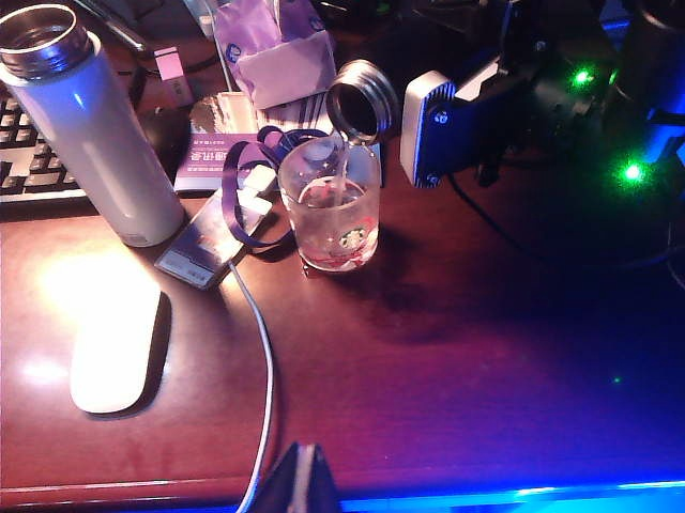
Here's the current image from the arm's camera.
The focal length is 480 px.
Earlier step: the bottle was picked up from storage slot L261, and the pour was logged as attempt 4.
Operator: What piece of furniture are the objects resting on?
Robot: Desk
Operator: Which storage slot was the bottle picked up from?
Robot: slot L261
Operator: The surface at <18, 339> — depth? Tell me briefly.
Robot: 40.1 cm, roughly.
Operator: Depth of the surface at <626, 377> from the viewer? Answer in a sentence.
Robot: Its depth is about 36.3 cm.
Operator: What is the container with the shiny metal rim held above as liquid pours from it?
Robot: It is held above a clear glass with a round green logo.
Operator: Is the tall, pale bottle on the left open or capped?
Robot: open
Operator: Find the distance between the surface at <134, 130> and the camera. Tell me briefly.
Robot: 36.4 cm, roughly.
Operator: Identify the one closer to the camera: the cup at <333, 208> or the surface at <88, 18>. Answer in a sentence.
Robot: The cup at <333, 208> is closer to the camera.
